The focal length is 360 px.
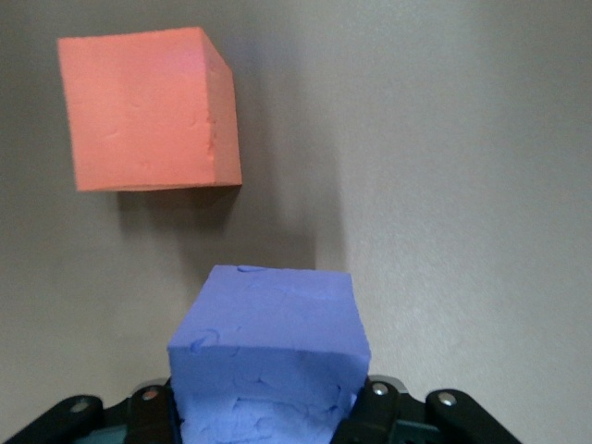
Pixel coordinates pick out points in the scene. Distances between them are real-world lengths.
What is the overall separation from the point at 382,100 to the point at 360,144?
27 mm

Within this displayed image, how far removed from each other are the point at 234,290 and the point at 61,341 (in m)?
0.161

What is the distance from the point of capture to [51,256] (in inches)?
8.51

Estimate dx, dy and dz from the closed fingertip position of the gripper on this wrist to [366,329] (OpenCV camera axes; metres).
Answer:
(0.051, 0.003, 0.048)

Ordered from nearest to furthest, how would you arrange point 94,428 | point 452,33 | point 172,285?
1. point 94,428
2. point 452,33
3. point 172,285

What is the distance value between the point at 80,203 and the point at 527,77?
0.262 metres

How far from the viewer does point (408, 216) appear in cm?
20.3

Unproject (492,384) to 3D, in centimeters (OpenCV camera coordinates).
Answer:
(11.6, 9.6, 21.2)

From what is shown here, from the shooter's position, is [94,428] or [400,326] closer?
[94,428]

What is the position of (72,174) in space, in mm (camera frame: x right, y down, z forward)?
(-133, -29, 209)

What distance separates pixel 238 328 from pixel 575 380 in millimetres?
215

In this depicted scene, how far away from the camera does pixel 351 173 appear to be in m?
0.201

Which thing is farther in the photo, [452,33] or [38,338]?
[38,338]

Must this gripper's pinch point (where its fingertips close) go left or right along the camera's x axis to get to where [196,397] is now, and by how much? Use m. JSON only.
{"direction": "left", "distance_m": 0.019}

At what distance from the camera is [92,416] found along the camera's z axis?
0.102m

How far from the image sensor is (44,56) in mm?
202

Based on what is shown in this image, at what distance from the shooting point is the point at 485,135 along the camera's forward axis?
195 mm

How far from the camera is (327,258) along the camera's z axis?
208mm

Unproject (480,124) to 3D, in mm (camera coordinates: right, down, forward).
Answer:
(100, -54, 194)

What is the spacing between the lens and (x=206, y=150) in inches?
5.73

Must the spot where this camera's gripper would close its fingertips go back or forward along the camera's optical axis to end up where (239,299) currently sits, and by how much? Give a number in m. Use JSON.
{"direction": "back", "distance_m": 0.036}

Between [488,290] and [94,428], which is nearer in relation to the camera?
[94,428]

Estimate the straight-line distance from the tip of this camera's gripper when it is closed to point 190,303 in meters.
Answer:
0.076

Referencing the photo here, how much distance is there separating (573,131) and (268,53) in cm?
17.1

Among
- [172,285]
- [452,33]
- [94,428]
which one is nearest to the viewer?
[94,428]

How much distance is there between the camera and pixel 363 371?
4.12 inches

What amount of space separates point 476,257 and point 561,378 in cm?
9.0
